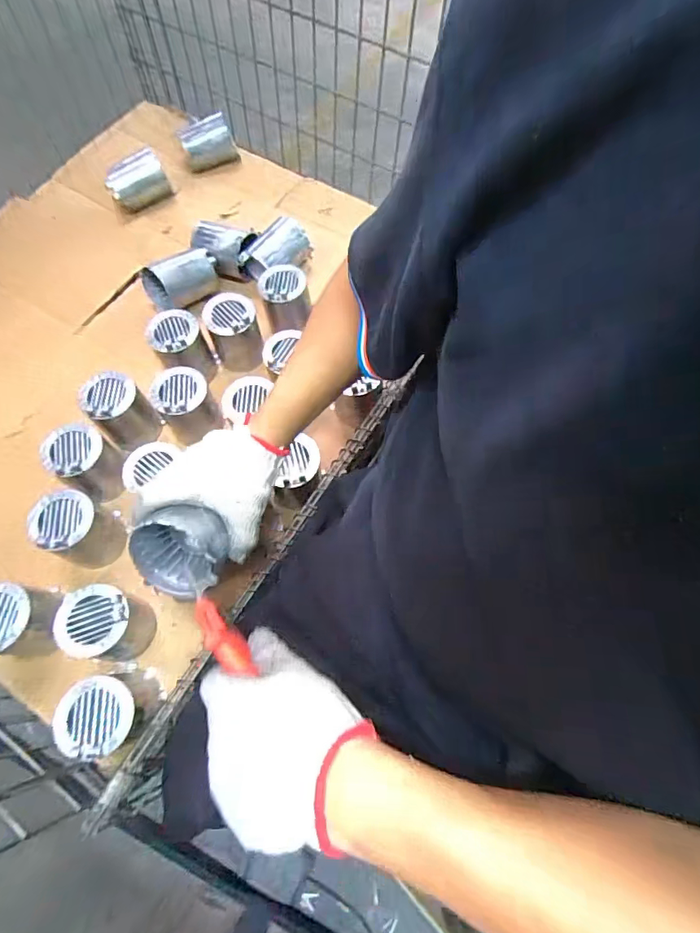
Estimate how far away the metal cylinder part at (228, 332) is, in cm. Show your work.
Endpoints: (218, 294), (252, 370)
Actual size ≈ 15.1 cm
Size in the image = √((252 − 218)² + (370 − 294)²) = 83 px
Focal length ≈ 460 px
Distance from the camera = focal length × actual size / size in the image = 460 × 15.1 / 83 = 83.7 cm
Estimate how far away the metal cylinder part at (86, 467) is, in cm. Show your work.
Endpoints: (45, 438), (123, 490)
Actual size ≈ 14.5 cm
Size in the image = √((123 − 45)² + (490 − 438)²) = 94 px
Distance from the camera = focal length × actual size / size in the image = 460 × 14.5 / 94 = 71.0 cm
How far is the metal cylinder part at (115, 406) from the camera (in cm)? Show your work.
Endpoints: (92, 377), (147, 443)
Actual size ≈ 14.2 cm
Size in the image = √((147 − 92)² + (443 − 377)²) = 86 px
Distance from the camera = focal length × actual size / size in the image = 460 × 14.2 / 86 = 76.0 cm
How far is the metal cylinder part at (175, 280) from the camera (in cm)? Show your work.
Endpoints: (145, 294), (216, 267)
Actual size ≈ 14.5 cm
Size in the image = √((216 − 145)² + (294 − 267)²) = 76 px
Distance from the camera = focal length × actual size / size in the image = 460 × 14.5 / 76 = 87.8 cm
